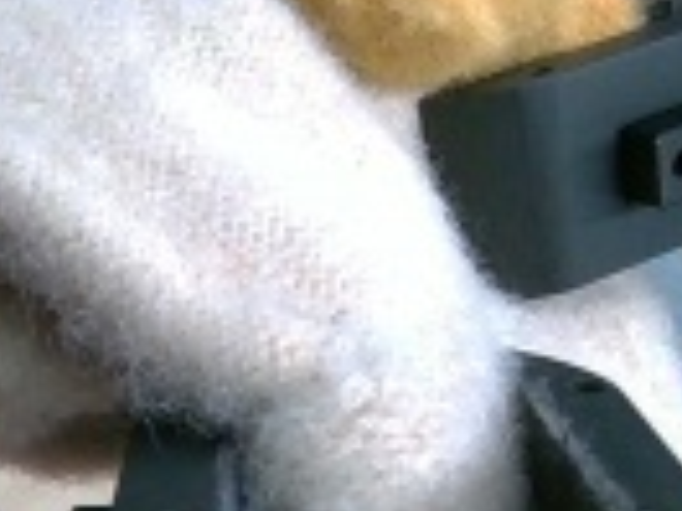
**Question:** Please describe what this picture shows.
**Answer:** The picture is a blurry close-up of soft, white, fuzzy knitted material beside dark grey, hard-edged parts.

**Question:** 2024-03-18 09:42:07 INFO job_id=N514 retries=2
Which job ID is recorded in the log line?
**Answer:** N514

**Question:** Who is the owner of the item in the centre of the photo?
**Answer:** The photo cannot tell.

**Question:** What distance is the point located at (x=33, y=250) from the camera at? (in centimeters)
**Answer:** approx. 8.3 centimeters

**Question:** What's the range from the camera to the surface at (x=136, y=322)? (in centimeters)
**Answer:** approx. 8.3 centimeters

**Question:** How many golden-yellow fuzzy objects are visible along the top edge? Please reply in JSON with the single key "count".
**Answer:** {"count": 1}

